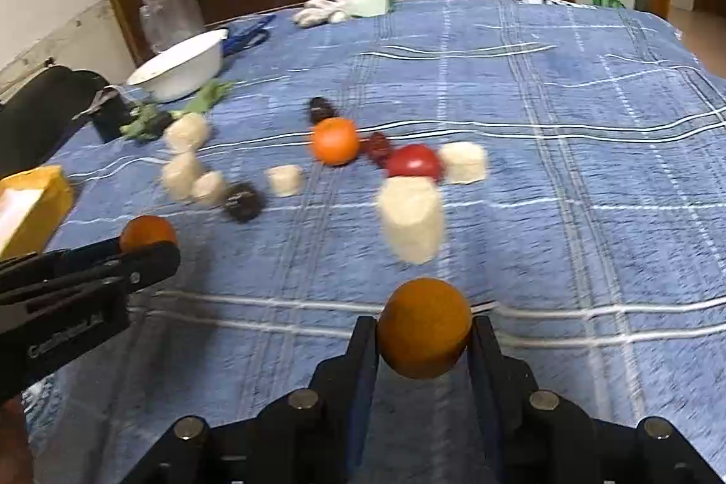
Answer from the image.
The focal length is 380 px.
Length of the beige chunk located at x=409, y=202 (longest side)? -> Around 4.1 centimetres, longest side.
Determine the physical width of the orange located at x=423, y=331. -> My estimate is 2.5 centimetres.
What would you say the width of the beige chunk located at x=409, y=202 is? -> Maybe 2.8 centimetres.
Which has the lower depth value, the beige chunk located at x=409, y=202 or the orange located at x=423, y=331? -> That would be the orange.
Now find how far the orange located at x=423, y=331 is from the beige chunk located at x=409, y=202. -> Looks like 8.0 centimetres.
